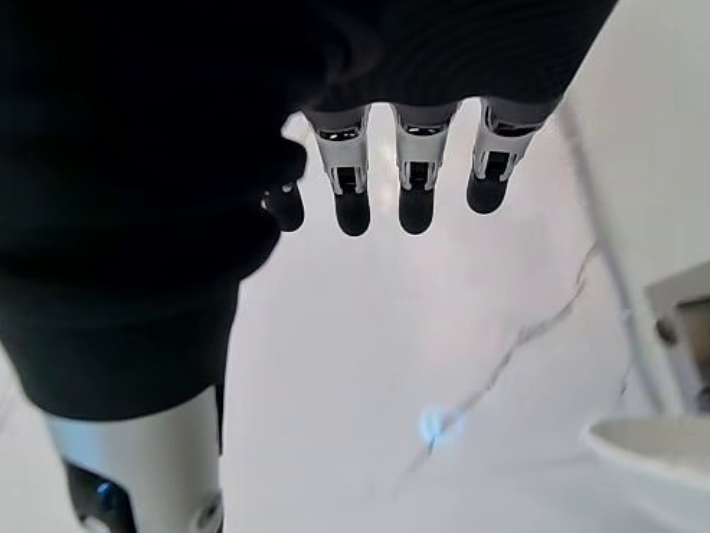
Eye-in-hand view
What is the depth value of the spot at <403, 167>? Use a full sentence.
The camera sees the spot at <403, 167> at a depth of 179 millimeters.
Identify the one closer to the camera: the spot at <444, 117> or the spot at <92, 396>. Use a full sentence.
Of the spot at <444, 117> and the spot at <92, 396>, the lower depth value goes to the spot at <92, 396>.
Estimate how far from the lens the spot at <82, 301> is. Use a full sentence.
The depth at the spot at <82, 301> is 54 millimeters.
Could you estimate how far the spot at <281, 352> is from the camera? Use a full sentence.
The camera is separated from the spot at <281, 352> by 701 millimeters.
